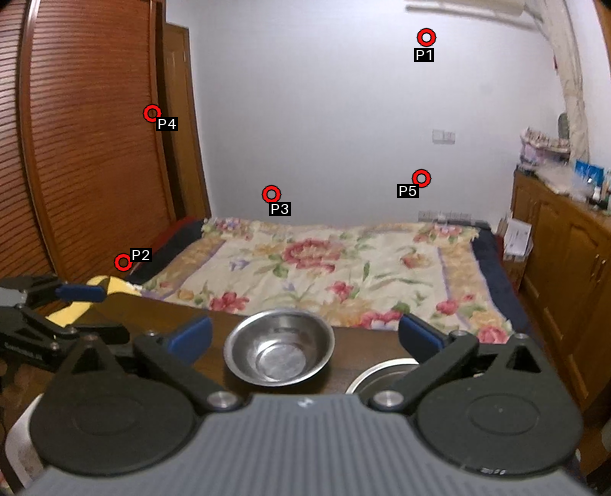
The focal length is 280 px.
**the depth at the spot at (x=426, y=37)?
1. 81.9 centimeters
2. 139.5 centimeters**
2.

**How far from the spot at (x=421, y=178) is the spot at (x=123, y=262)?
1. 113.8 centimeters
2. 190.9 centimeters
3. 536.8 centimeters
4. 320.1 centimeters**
2.

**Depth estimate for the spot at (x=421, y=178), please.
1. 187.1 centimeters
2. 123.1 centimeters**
1.

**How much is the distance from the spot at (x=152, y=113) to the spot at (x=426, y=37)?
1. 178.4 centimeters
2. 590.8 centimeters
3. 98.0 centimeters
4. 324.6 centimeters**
1.

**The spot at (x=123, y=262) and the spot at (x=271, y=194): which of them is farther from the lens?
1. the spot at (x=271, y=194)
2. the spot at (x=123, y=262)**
1.

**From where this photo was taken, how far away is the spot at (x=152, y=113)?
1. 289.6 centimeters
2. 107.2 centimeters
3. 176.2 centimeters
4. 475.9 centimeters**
2.

